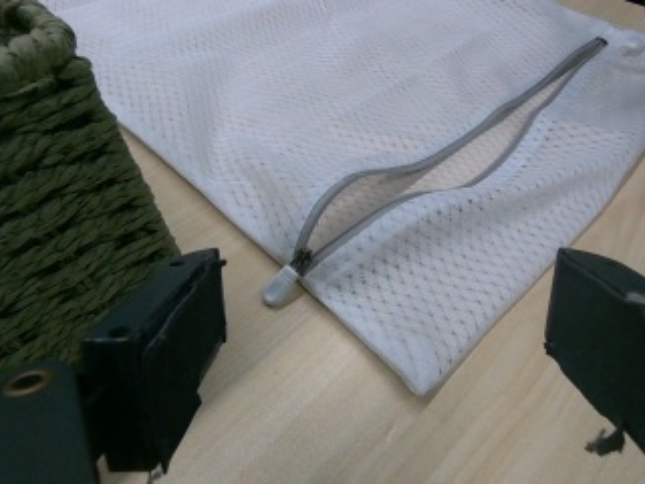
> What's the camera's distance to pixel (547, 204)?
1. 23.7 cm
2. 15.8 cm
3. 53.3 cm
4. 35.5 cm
1
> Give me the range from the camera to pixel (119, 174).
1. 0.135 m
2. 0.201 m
1
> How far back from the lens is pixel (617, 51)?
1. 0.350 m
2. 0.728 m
1
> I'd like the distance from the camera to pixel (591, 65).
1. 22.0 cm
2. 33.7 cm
2
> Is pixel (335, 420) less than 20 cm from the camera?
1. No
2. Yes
2
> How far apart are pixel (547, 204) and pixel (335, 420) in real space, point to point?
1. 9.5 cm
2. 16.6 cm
2
